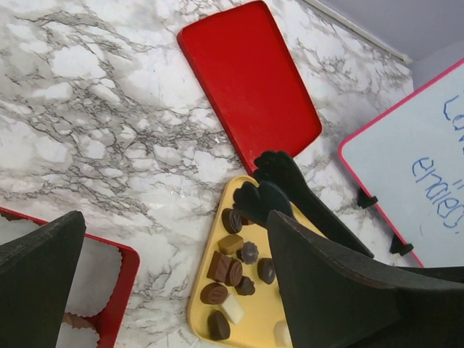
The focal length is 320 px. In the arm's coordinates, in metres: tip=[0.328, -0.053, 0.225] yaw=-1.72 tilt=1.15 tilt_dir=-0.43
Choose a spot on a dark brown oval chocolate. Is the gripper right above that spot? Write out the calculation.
Dark brown oval chocolate: at (233, 222)
Where the gripper would land: (74, 230)
Gap right in the picture: about 0.197 m
Gap up in the picture: about 0.013 m
Picture right, in the arm's axes = (cos(yaw), sin(yaw)) = (cos(-1.72), sin(-1.72)) = (-0.149, -0.989)
Picture up, in the arm's axes = (-sin(yaw), cos(yaw)) = (0.989, -0.149)
Move = gap right * picture right + gap up * picture up = 0.197 * (-0.149, -0.989) + 0.013 * (0.989, -0.149) = (-0.016, -0.197) m
Target = tip + move = (0.328, -0.053) + (-0.016, -0.197) = (0.312, -0.250) m
Length of the move = sqrt((-0.016)^2 + (-0.197)^2) = 0.198 m
Lined up (within 0.02 m)? 0.198 >= 0.02, so no
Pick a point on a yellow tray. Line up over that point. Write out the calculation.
Yellow tray: at (251, 333)
Where the gripper would land: (74, 230)
Gap right in the picture: about 0.245 m
Gap up in the picture: about -0.136 m
Picture right, in the arm's axes = (cos(yaw), sin(yaw)) = (cos(-1.72), sin(-1.72)) = (-0.149, -0.989)
Picture up, in the arm's axes = (-sin(yaw), cos(yaw)) = (0.989, -0.149)
Move = gap right * picture right + gap up * picture up = 0.245 * (-0.149, -0.989) + (-0.136) * (0.989, -0.149) = (-0.171, -0.222) m
Target = tip + move = (0.328, -0.053) + (-0.171, -0.222) = (0.157, -0.275) m
Length of the move = sqrt((-0.171)^2 + (-0.222)^2) = 0.280 m
Lined up to begin with (within 0.02 m)? 0.280 >= 0.02, so no
